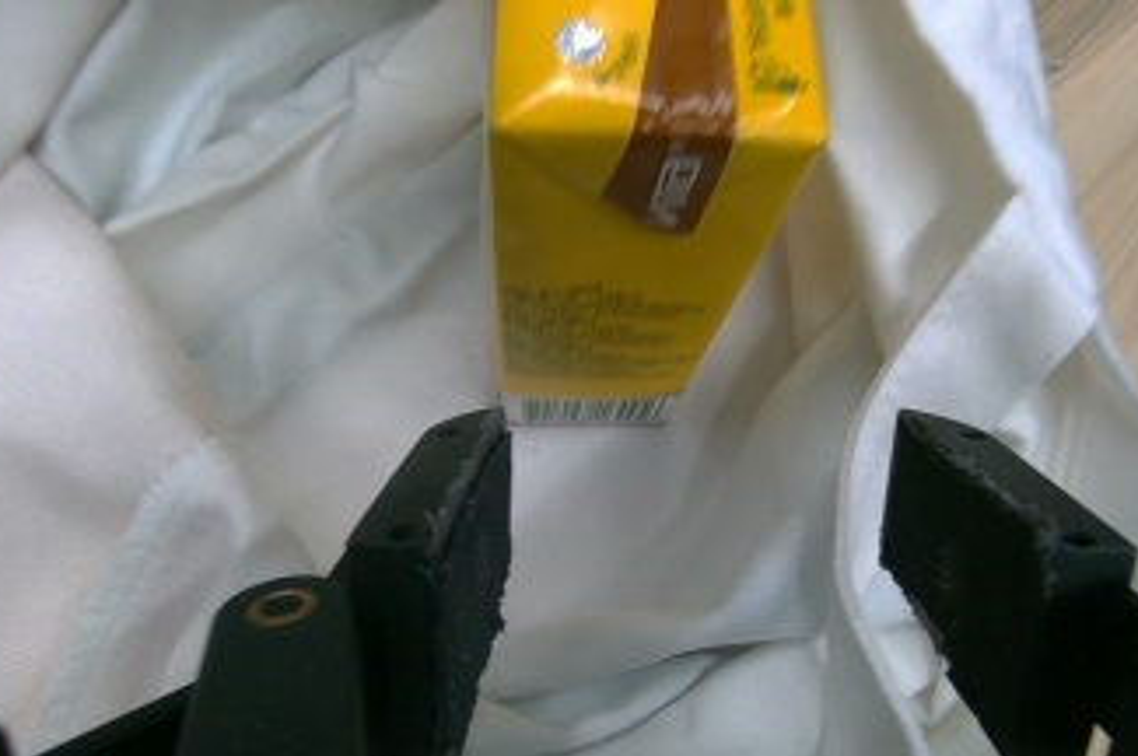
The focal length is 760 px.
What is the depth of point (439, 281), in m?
0.190
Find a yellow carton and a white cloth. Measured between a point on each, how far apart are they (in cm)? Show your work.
Yellow carton: at (656, 99), depth ≈ 8.8 cm
White cloth: at (194, 295), depth ≈ 17.4 cm
Difference in the image plane ≈ 10.4 cm
Depth difference = 17.4 − 8.8 = 8.6 cm
Straight-line distance = √(difference in the image plane² + depth difference²) = √(10.4² + 8.6²) = 13.5 cm
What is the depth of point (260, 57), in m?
0.187
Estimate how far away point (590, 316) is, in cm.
13.0
